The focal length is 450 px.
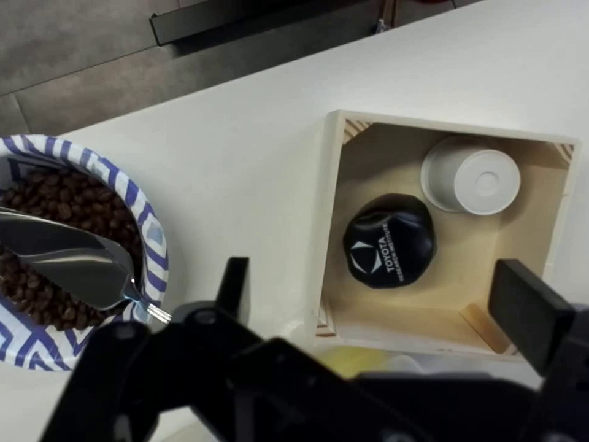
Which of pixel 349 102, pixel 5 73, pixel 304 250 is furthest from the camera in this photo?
pixel 5 73

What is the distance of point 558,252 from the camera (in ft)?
1.053

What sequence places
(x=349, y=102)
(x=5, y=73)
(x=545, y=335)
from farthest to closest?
(x=5, y=73), (x=349, y=102), (x=545, y=335)

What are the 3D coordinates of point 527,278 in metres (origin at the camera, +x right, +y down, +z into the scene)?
(0.071, 0.018, 0.139)

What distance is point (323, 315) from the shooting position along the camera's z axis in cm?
27.3

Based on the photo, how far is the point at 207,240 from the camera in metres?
0.311

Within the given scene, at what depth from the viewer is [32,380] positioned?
1.078 ft

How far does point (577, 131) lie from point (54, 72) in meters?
1.187

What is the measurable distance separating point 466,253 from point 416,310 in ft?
0.172

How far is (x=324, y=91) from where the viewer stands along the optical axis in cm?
29.2

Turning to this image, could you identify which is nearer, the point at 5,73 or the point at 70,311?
the point at 70,311

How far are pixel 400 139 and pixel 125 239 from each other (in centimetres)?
19.1

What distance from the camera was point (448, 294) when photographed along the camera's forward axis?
32.1 cm

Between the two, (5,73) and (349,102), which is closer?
(349,102)

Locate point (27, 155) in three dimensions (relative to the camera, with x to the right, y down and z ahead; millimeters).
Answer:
(-157, -39, 262)

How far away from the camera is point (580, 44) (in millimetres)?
292

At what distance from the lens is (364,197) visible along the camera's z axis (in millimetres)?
305

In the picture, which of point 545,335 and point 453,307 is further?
point 453,307

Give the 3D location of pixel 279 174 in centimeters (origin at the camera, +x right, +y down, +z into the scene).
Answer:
(-1.0, -3.2, 30.3)

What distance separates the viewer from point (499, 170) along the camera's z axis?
0.255 meters

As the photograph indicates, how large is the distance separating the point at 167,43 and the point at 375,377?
3.616 ft

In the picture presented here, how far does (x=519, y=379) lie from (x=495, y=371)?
0.065 feet

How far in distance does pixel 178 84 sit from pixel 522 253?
1.028 m
